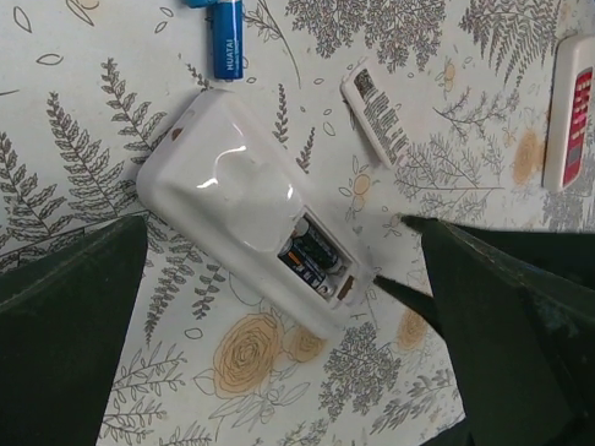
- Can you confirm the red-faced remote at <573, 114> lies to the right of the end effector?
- yes
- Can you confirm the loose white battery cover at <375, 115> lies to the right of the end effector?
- yes
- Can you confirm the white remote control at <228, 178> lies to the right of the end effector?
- no
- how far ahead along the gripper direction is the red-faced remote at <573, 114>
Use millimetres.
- approx. 211 mm
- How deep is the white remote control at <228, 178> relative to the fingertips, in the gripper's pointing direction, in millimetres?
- approx. 20 mm
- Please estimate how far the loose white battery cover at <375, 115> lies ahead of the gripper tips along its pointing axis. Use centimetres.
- approx. 9.0 cm
